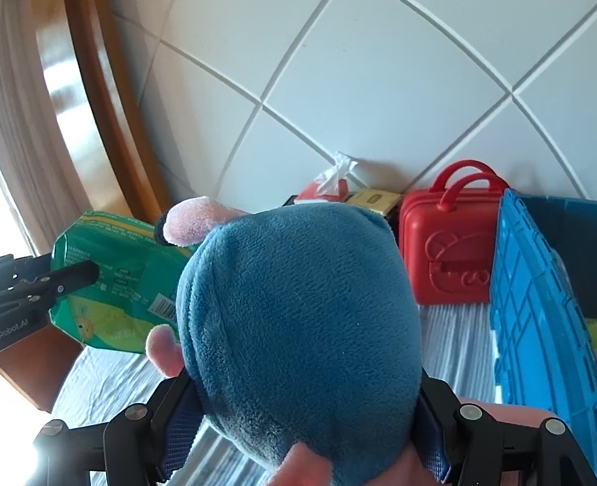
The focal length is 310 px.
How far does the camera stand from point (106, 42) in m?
0.700

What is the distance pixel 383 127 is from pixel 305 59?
24.2cm

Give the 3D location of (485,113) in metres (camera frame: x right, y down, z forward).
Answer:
(0.393, -0.285, 0.537)

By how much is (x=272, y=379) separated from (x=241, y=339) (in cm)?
1.4

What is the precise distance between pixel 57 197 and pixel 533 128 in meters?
2.101

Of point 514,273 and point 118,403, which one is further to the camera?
point 118,403

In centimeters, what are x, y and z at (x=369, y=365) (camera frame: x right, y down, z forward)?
(2.0, 3.4, 8.1)

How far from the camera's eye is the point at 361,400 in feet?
0.252

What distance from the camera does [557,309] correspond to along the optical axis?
225 millimetres

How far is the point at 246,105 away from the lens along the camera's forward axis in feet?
2.534

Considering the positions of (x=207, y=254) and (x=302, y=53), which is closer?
(x=207, y=254)

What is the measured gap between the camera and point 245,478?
40.4cm

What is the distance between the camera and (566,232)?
0.394 meters

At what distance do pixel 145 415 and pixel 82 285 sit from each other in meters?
0.165

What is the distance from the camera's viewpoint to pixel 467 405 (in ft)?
0.233

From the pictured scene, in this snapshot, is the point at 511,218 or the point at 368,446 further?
the point at 511,218

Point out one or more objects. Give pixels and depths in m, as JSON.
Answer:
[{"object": "crate", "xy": [527, 300], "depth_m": 0.286}]

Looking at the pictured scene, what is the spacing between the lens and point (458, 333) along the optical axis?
0.562 metres
